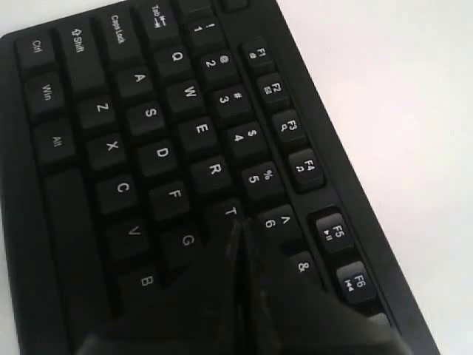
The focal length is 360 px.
gripper advance needed to reach the keyboard located at column 160, row 120 - 5.1cm
the keyboard located at column 160, row 120 L/R of the jaws - left
